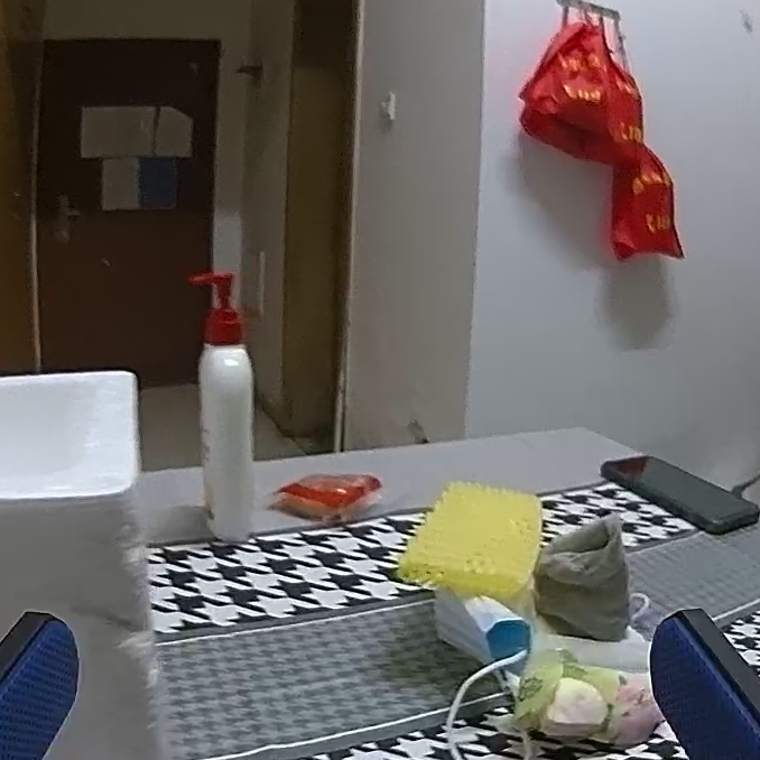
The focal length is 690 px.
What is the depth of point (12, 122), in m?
2.563
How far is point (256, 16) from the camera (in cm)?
345.6
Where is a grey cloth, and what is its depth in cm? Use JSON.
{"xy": [584, 578], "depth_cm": 37.1}
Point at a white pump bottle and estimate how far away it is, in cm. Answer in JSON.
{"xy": [228, 442], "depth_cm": 49.6}
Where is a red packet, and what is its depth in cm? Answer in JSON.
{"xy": [324, 492], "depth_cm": 56.6}
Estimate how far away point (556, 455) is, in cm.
74.2
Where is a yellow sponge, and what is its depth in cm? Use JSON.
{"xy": [472, 548], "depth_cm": 36.7}
